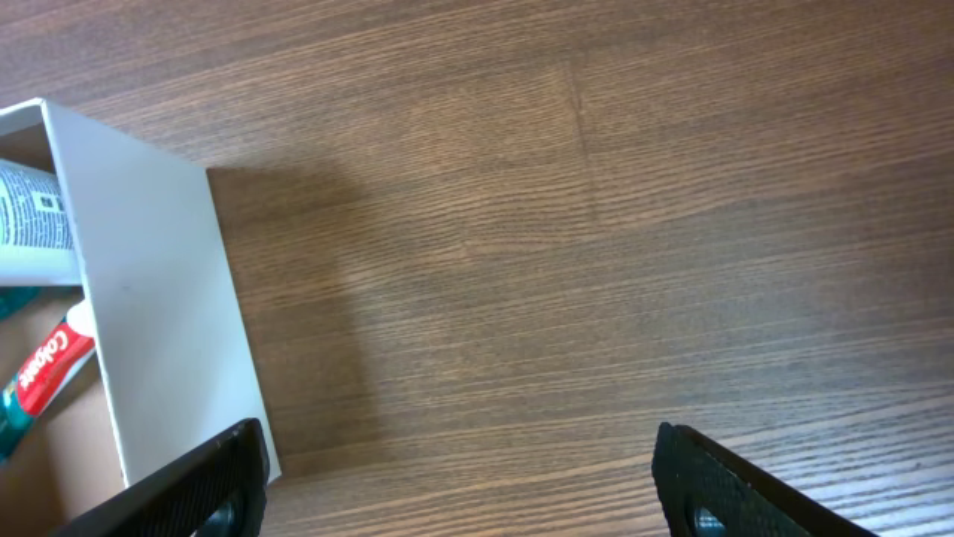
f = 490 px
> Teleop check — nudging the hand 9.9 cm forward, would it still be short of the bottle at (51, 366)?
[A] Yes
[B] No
[A]
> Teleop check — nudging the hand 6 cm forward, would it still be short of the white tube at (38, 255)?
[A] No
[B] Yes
[B]
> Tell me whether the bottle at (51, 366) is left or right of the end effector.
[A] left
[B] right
[A]
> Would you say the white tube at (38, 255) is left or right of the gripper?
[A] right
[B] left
[B]
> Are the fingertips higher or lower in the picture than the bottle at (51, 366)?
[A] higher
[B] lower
[B]
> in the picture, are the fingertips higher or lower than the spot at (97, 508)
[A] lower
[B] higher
[B]
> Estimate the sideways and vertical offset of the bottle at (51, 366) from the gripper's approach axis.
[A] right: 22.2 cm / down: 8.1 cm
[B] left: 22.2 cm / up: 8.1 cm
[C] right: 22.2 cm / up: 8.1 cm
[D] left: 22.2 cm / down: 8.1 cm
[D]
